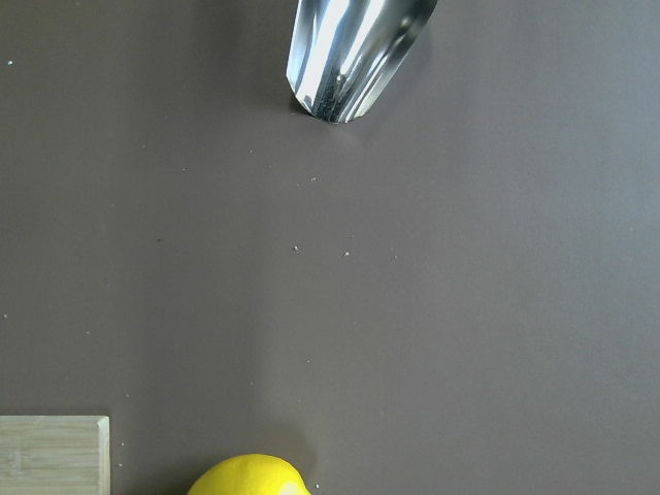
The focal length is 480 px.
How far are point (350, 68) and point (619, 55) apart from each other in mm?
218

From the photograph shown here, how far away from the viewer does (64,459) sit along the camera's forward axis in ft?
1.172

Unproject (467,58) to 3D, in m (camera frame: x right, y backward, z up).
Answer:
(0.108, -0.379, 0.150)

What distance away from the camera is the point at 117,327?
0.371 metres

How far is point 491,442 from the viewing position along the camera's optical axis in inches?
14.59

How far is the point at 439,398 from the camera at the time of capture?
37.1 centimetres

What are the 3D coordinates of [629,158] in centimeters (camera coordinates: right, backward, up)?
(23.6, -37.7, 7.0)

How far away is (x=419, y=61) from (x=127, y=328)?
1.022 ft

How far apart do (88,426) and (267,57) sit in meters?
0.316

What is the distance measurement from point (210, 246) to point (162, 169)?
0.236 feet

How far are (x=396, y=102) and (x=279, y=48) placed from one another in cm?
10.2

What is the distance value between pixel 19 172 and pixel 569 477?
1.618 ft

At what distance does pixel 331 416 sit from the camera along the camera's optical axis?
370 millimetres

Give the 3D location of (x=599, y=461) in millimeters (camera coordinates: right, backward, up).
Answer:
(209, -371, -168)

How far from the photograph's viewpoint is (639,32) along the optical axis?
1.250 ft

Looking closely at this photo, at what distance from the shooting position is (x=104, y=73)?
1.238 ft

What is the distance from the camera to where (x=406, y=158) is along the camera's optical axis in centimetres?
37.6

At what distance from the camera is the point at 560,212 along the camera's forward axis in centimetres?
37.5
